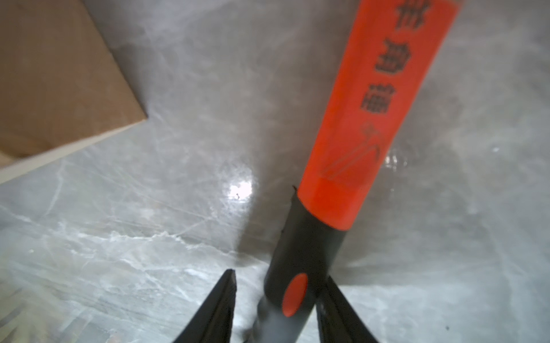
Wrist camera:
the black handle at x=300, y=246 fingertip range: 4.0 cm.
